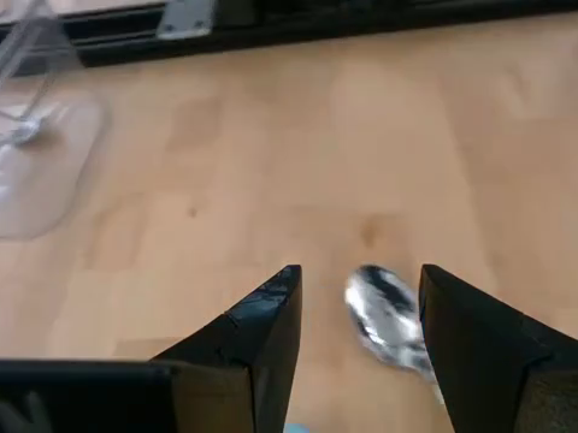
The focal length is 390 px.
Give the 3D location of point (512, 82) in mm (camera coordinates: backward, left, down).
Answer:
(-307, -185, -111)

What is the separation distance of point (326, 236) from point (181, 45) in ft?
0.852

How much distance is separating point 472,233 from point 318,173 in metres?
0.117

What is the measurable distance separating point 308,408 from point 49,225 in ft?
0.786

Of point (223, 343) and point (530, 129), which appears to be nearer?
point (223, 343)

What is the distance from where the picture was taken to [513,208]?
0.247 metres

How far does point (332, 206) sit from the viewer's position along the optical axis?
27.5 cm

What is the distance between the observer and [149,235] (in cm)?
29.2

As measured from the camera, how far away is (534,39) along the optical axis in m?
0.329

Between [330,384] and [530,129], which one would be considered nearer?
[330,384]

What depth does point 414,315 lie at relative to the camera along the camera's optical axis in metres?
0.211

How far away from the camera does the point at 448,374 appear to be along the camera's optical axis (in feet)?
0.276

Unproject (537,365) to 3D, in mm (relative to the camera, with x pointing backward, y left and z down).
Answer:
(-54, -37, 22)

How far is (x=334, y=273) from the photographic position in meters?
0.248

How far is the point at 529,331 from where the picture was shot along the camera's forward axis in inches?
2.51

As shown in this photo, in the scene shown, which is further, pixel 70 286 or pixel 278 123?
pixel 278 123

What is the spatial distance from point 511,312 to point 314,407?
0.535 feet

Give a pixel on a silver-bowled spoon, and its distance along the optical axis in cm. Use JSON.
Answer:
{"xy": [385, 315], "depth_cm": 21.2}
